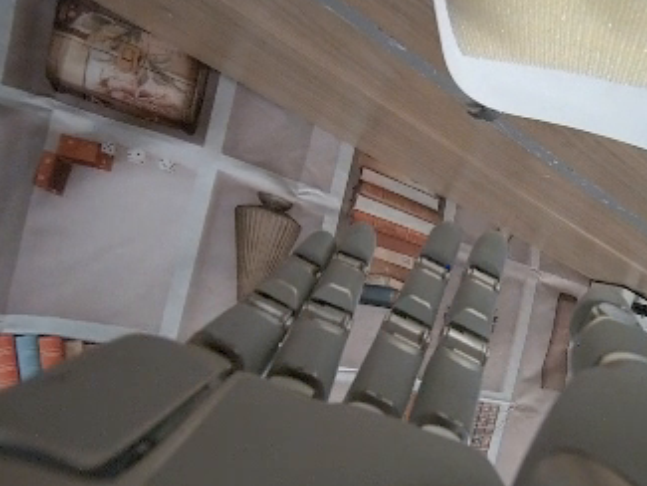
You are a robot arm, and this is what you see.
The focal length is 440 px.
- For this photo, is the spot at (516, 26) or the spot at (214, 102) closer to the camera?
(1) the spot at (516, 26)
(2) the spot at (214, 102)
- 1
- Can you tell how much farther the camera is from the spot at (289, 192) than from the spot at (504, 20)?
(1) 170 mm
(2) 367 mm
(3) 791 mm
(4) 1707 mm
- 2
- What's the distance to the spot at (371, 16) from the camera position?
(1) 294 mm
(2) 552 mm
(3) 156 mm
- 1
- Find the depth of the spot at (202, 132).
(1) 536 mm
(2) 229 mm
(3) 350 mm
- 1
